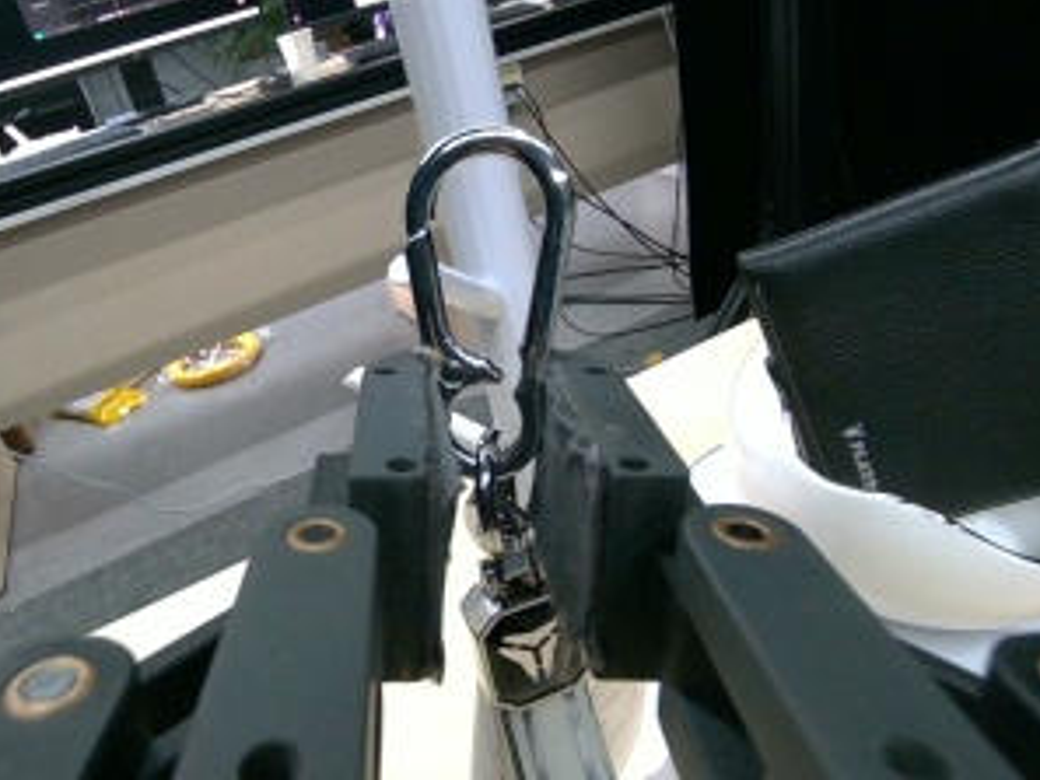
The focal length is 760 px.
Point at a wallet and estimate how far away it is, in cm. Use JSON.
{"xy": [957, 372], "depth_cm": 25.1}
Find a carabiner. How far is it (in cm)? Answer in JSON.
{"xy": [467, 369], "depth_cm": 13.1}
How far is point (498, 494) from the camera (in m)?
0.112
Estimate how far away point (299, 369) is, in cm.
217.7
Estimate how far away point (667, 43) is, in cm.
180.8
